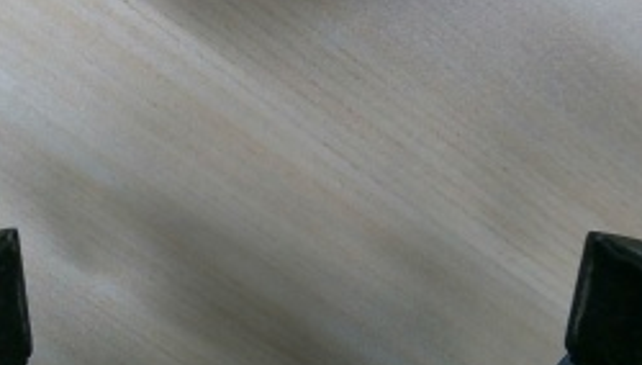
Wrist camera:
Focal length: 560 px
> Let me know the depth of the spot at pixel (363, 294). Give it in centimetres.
12.5 centimetres.
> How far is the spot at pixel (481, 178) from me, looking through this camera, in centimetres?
12.4 centimetres.
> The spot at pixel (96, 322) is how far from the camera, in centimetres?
11.7 centimetres.
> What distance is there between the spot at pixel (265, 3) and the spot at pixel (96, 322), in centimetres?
7.7 centimetres.
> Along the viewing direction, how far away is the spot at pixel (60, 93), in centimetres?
10.7 centimetres.
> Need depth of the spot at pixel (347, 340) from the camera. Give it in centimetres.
12.7 centimetres.
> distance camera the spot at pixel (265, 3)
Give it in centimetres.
11.0 centimetres.
